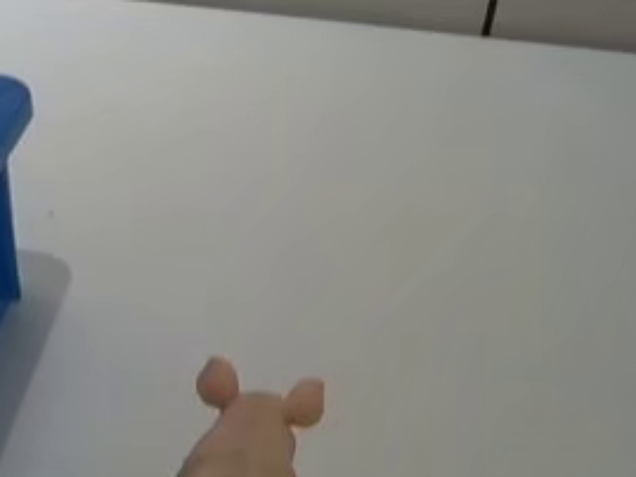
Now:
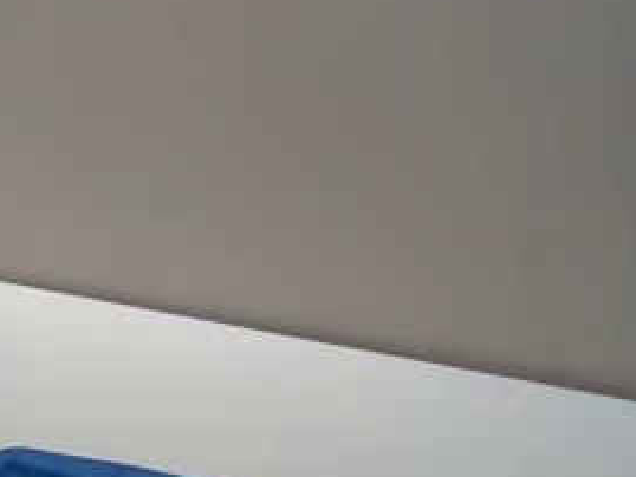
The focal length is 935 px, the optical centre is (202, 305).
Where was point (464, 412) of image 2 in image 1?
[100, 29]
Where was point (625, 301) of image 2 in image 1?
out of view
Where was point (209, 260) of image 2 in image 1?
out of view
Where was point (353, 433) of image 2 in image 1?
out of view
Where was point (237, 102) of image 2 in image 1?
out of view
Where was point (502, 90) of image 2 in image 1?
out of view
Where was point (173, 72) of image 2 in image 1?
out of view
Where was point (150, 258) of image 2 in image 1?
out of view
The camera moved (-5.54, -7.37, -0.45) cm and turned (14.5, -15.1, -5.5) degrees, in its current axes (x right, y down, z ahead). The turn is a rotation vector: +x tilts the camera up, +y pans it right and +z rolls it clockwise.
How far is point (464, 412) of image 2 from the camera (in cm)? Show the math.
Match in image 1: (100, 29)
Lens distortion: small
With the camera's turn undone = (100, 29) rotated by (-14.5, 15.1, 5.5) degrees = (363, 276)
Disparity in y = 276 − 412 = -136 px
Pixels from centre = 276 − 305 = -29 px
Depth = (focal length × move down − pixels from centre × move ahead) / disparity = (935 × (-7.37) − (-29) × (-0.45)) / (-136) = (-6890.95 − 13.05) / (-136) = -6904 / (-136) = 50.8 cm
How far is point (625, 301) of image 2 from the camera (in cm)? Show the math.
Match in image 1: out of view, so can't triangulate
Estimated depth ≈ 49.4 cm
